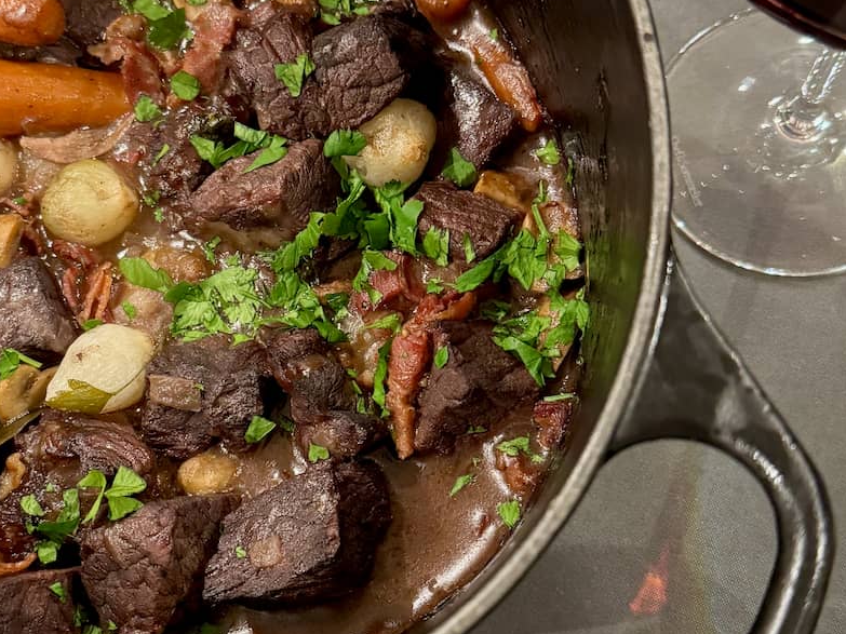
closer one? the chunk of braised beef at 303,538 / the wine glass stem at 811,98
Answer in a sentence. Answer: In the depth comparison of the chunk of braised beef at 303,538 and the wine glass stem at 811,98, the closer one is the chunk of braised beef.
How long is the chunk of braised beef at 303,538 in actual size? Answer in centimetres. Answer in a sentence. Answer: End to end, the chunk of braised beef at 303,538 spans about 4.9 centimetres.
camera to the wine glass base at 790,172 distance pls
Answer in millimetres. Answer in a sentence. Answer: The z-distance from the camera to the wine glass base at 790,172 is 461 millimetres.
